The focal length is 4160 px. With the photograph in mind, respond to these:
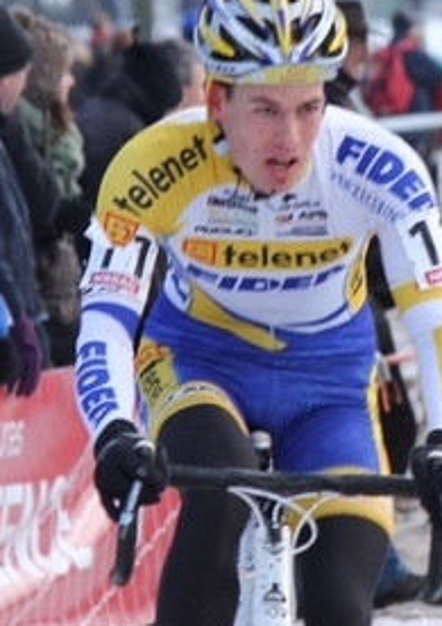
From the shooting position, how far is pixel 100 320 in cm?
880

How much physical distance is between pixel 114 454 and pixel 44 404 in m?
8.77

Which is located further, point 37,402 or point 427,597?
point 37,402

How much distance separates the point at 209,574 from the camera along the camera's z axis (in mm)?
8537

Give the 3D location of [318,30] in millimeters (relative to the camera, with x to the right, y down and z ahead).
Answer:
(203, -589, 8684)

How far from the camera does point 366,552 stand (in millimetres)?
8530

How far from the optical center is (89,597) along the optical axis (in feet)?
55.7

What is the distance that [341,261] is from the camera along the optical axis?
9248 millimetres

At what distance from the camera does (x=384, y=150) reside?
9139 millimetres

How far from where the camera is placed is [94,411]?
332 inches

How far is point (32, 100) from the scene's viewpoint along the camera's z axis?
684 inches

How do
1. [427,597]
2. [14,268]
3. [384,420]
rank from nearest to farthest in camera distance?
[427,597] < [384,420] < [14,268]

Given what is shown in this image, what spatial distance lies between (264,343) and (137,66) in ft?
27.9

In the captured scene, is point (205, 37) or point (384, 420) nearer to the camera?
point (205, 37)

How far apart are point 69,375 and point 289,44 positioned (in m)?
8.38

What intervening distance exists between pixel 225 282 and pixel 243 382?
226mm

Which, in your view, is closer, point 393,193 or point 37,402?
point 393,193

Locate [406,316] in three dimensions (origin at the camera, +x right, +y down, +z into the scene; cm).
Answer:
(40, 1, 902)

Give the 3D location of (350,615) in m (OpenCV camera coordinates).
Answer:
(0.26, 0.60, 8.29)

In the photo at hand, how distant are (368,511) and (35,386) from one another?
7435 mm

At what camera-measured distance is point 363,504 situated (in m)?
8.68

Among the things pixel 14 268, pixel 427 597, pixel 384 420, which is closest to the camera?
pixel 427 597

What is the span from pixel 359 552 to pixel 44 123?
9009 millimetres
